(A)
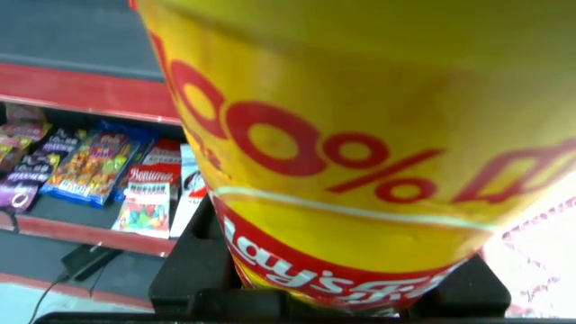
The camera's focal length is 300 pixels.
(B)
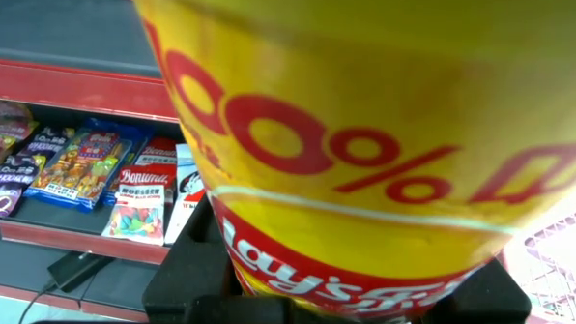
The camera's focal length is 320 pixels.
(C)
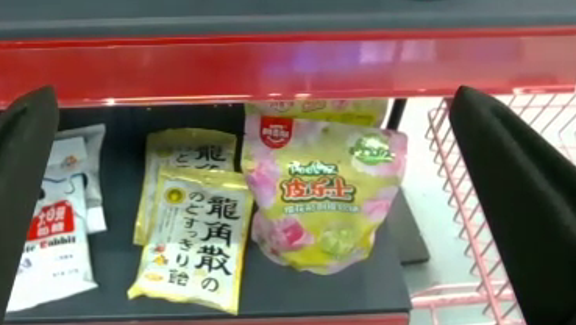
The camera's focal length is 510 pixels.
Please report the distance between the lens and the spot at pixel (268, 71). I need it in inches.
11.8

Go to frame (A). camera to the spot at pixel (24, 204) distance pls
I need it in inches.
26.6

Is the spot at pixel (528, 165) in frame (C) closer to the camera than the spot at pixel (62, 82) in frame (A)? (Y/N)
Y

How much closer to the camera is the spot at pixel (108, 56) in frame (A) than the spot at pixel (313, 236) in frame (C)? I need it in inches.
11.6

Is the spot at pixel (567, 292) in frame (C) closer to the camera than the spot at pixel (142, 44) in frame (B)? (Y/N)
Y

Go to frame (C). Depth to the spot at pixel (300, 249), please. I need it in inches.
25.1

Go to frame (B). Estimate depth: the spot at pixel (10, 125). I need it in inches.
32.6

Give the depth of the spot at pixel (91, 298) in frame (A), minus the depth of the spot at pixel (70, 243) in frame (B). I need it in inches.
11.8

